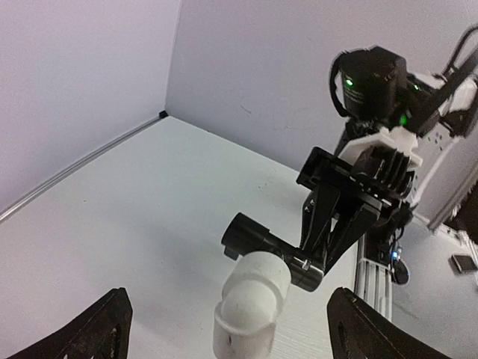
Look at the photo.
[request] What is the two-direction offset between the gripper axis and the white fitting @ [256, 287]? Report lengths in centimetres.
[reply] Right by 1.2 cm, down by 2.2 cm
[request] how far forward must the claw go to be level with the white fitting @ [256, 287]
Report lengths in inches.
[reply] 1.0 in
